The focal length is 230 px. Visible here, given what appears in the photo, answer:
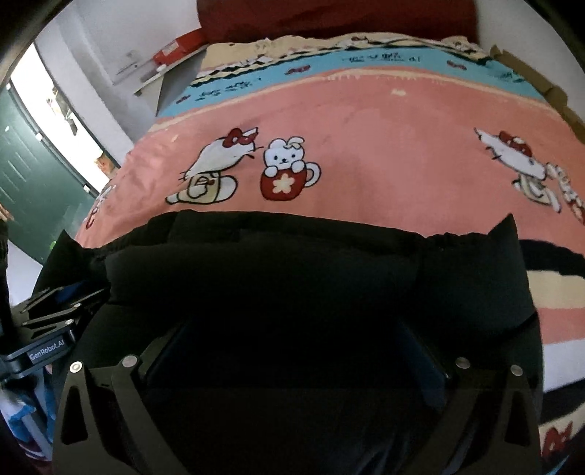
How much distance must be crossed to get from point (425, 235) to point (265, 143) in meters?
0.280

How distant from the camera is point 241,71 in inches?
26.69

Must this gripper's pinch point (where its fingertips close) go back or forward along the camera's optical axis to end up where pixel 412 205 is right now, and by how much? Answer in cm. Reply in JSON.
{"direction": "forward", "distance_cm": 10.0}

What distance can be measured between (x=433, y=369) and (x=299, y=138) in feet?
1.138

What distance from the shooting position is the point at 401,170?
25.6 centimetres

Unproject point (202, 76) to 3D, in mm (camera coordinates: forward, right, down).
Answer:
(773, -453, -824)

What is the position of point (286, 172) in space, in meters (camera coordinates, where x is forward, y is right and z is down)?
(0.296, -0.015, -0.104)

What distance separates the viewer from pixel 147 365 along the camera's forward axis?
0.207 feet

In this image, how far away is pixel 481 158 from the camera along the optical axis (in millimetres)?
238

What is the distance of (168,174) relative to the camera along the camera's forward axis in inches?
14.64

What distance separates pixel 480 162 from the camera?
23.5 centimetres

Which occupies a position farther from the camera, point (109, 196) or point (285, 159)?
point (109, 196)

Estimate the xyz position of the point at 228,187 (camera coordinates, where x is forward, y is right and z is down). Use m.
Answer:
(0.306, -0.099, -0.088)

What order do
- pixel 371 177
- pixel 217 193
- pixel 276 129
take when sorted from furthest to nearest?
pixel 276 129 → pixel 217 193 → pixel 371 177

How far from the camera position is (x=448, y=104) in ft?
1.035

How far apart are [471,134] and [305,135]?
29.3 centimetres

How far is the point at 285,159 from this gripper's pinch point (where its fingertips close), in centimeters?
24.7

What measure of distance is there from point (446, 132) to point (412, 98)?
5.06 inches

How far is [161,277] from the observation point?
0.109m

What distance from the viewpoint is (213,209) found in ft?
0.955

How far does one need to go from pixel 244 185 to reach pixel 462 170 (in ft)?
1.009

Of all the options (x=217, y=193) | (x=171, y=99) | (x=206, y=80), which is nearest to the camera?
(x=217, y=193)

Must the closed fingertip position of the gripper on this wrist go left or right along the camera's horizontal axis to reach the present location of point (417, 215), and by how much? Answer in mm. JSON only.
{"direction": "right", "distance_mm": 130}

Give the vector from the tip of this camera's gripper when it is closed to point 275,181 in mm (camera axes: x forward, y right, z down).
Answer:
(163, -30, -126)

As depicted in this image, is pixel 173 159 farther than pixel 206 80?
No

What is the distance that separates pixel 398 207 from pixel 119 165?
143.3 centimetres

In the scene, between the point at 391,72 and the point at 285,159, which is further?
the point at 391,72
